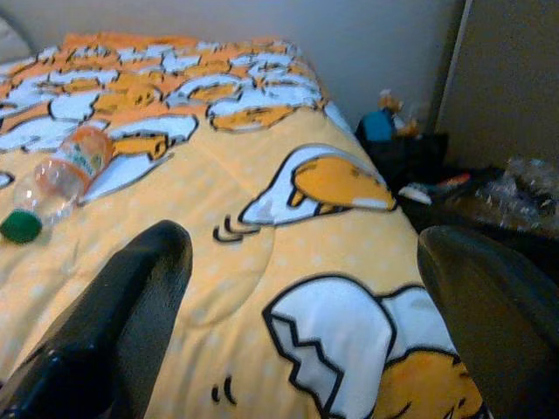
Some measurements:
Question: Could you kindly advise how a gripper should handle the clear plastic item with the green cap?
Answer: Grip gently around its middle.

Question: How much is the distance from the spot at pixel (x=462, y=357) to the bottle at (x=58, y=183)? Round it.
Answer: roughly 42 centimeters

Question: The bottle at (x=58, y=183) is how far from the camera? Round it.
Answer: roughly 39 centimeters

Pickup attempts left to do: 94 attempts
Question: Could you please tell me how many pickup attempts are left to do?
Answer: There are 94 attempts left to do.

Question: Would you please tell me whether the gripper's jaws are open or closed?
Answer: The gripper's jaws are open.

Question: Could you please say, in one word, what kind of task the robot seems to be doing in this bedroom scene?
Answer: Tidying

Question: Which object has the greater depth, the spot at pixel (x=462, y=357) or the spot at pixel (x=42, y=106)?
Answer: the spot at pixel (x=42, y=106)

